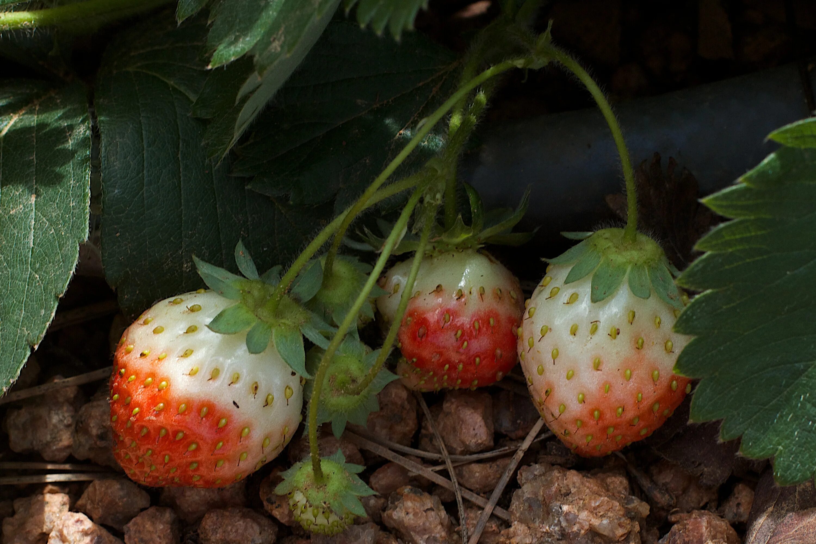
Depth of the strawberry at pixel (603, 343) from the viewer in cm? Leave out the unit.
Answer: 20
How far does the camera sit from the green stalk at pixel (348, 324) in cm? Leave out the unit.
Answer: 19
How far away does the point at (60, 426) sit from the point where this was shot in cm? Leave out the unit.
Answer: 23
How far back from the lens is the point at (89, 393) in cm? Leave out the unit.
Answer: 24
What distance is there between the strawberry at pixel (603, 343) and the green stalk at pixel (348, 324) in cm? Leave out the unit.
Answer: 4
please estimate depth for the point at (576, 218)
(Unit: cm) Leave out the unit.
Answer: 24
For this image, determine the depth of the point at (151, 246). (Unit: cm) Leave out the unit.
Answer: 22
